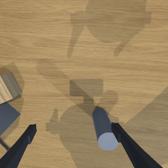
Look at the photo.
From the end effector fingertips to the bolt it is 0.25 m.
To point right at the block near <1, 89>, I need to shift 0.12 m to the left and 0.02 m up.
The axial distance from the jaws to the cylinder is 0.06 m.
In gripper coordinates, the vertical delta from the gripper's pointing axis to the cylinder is 0.04 m down.
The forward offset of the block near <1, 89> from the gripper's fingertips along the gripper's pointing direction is 0.10 m.
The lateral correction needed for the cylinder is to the right.
